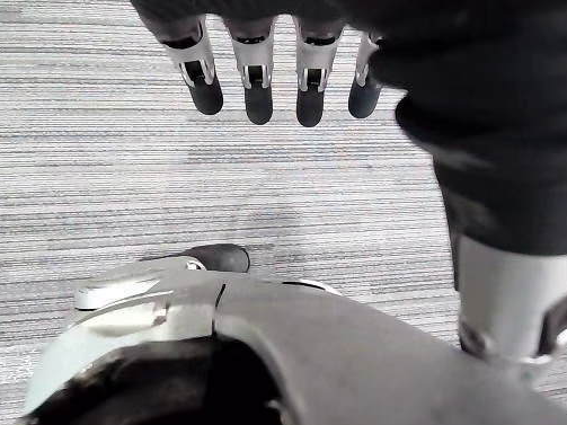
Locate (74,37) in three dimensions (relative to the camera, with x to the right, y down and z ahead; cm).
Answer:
(-33.6, -28.3, 55.8)

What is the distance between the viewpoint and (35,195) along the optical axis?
1.806ft

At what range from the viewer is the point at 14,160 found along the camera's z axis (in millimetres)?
547

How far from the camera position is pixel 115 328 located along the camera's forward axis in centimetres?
14.3

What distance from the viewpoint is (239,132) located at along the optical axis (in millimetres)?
584

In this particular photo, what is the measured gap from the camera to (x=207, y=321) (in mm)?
121

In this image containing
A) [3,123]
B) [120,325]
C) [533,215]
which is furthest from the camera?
[3,123]

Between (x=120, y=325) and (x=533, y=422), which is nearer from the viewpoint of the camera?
(x=533, y=422)

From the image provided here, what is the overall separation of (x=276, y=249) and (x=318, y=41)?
473 millimetres

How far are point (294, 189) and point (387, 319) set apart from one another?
500mm

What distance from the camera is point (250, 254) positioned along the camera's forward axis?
1.905 feet

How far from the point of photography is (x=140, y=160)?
56.2cm

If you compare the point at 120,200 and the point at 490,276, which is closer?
the point at 490,276

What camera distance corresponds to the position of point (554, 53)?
1.72 inches

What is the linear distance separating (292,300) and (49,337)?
1.991 ft

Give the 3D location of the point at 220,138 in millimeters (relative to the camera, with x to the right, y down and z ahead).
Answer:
(-106, -126, 579)

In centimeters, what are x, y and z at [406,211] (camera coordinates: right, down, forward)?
(22.8, -0.2, 62.6)

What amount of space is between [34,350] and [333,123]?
2.008 ft

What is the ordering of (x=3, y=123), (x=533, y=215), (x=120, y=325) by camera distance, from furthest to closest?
(x=3, y=123) → (x=120, y=325) → (x=533, y=215)

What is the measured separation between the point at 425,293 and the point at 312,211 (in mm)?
261

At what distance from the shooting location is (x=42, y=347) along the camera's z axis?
563mm

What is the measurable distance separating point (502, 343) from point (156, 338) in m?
0.110
